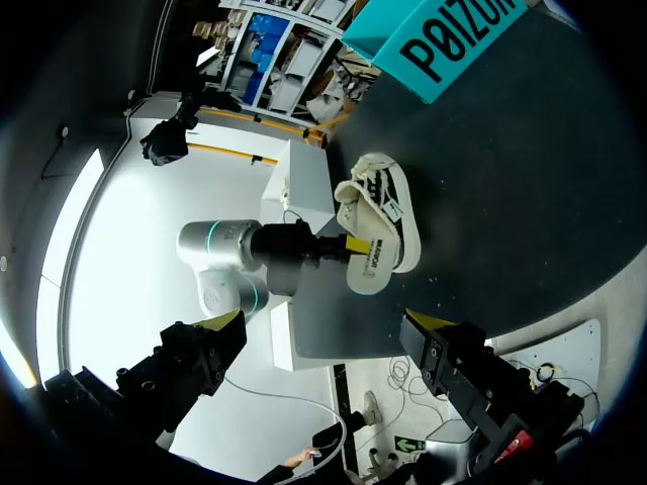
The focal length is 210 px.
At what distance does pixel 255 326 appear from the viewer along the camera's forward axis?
150.0 cm

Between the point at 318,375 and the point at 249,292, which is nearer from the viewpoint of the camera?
the point at 249,292

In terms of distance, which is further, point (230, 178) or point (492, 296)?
point (230, 178)

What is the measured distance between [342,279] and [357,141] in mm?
379

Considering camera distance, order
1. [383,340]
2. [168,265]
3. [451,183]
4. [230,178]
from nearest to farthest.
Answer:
[451,183], [383,340], [168,265], [230,178]

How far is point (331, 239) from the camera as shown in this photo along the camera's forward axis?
0.334 meters

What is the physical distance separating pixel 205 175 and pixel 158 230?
0.707 m

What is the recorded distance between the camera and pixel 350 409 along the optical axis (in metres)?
1.447

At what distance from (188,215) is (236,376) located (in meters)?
1.364

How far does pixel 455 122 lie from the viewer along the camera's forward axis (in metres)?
0.277

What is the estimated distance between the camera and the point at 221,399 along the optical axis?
1.112m

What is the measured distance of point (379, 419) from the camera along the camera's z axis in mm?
1139

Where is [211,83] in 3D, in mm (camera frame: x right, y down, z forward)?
(-1430, -1990, 1877)

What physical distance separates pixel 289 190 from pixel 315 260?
27.7cm

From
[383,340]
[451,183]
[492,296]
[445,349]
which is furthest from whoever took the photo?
[383,340]

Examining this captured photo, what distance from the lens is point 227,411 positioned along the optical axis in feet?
3.541

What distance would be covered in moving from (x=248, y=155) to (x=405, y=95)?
4.591 feet

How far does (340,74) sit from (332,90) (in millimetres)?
288

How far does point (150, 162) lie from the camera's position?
5.013ft

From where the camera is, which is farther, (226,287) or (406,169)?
(406,169)

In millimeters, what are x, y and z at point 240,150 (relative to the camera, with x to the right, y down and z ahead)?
(-875, -934, 1954)

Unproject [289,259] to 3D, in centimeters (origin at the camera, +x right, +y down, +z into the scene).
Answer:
(-5.4, 2.9, 32.4)

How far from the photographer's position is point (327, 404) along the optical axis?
4.754ft
